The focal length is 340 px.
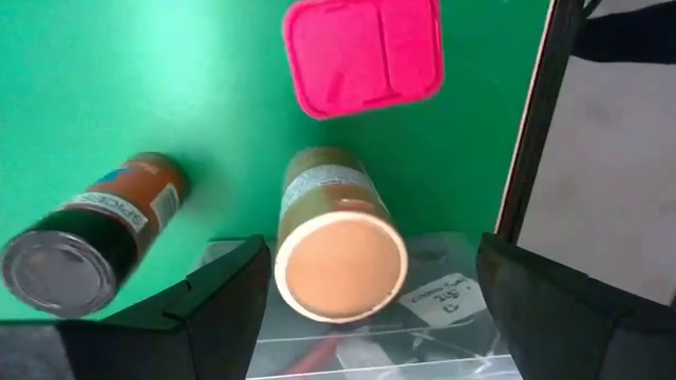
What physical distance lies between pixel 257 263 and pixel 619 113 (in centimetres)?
128.8

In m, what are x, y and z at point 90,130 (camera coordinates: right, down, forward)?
(-0.158, -0.040, 0.214)

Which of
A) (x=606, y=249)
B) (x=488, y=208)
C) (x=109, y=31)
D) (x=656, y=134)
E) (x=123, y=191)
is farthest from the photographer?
(x=606, y=249)

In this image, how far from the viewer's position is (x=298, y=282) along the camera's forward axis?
0.138 metres

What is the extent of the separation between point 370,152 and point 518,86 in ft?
0.371

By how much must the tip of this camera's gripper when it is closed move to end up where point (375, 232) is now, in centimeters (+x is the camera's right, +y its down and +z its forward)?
(0.3, -0.4, 2.5)

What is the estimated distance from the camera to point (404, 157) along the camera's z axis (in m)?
0.248

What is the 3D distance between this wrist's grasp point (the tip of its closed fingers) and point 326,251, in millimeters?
30

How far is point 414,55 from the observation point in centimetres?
14.2

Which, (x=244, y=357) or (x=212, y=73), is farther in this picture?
(x=212, y=73)

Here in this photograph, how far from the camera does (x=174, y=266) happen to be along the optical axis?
0.860ft

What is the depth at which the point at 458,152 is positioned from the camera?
25.0 cm

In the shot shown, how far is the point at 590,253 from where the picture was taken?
3.985ft

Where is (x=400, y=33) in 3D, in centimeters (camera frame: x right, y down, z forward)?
(2.4, -6.5, 13.8)

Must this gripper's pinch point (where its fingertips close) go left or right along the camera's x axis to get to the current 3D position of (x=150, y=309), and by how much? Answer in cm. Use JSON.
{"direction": "left", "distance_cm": 4.5}

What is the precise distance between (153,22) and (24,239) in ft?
0.438

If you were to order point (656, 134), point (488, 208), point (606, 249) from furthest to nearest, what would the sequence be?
point (606, 249)
point (656, 134)
point (488, 208)

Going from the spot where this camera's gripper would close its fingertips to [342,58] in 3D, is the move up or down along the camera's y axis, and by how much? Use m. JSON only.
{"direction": "up", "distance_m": 0.074}

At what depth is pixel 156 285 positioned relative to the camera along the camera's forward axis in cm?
26.6

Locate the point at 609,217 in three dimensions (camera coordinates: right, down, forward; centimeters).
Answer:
(92.3, 8.5, 116.3)

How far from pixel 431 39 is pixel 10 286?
196 millimetres

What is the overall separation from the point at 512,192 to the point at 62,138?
1.039ft

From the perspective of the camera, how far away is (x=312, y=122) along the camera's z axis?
0.756 ft

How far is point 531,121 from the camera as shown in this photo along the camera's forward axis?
0.815 feet

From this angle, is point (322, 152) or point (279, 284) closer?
point (279, 284)

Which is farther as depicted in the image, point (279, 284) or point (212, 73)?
point (212, 73)

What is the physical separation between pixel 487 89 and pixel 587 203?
114.8 centimetres
